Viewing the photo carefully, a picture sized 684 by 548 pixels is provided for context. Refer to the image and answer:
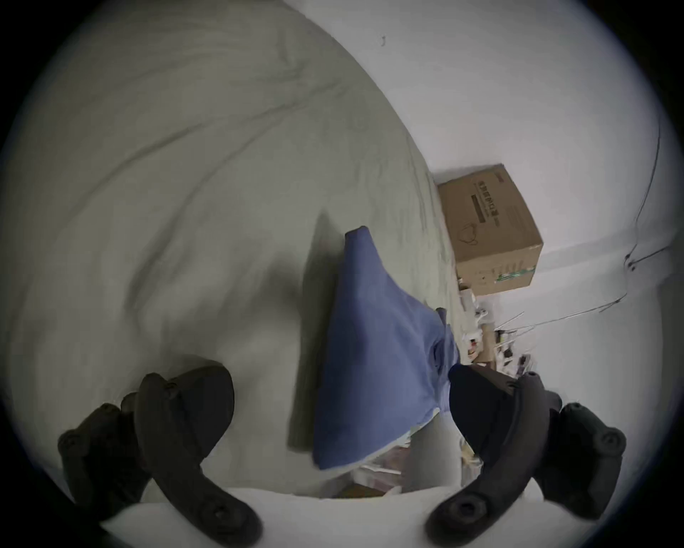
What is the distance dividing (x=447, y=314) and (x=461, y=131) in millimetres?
999

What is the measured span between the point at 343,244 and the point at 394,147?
1.388 ft

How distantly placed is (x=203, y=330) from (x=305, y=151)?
0.17 meters

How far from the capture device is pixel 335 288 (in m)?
0.17

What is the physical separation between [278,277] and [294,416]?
9.3cm

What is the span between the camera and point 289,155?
152 millimetres

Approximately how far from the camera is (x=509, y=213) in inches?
31.07

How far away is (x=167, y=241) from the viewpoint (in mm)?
75

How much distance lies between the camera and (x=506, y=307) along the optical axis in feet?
5.42

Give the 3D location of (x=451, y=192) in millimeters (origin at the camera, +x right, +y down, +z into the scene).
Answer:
(676, -513, 1078)

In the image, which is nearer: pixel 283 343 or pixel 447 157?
pixel 283 343

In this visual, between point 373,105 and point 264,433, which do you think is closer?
point 264,433

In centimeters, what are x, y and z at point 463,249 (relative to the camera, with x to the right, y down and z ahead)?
(61.2, -12.7, 90.6)

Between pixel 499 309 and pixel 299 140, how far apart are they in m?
1.72

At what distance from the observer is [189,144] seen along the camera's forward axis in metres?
0.08

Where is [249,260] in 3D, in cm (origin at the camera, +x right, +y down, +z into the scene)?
(-5.5, -0.9, 11.2)

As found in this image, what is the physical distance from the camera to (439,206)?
0.93 meters

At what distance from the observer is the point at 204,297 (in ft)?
0.29

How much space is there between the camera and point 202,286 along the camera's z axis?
0.09 meters

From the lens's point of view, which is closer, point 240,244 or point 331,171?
point 240,244

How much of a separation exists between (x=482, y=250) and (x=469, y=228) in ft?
0.49

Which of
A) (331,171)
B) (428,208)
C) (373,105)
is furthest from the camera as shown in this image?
(428,208)

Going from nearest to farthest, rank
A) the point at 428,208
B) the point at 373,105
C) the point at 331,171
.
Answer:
the point at 331,171 → the point at 373,105 → the point at 428,208
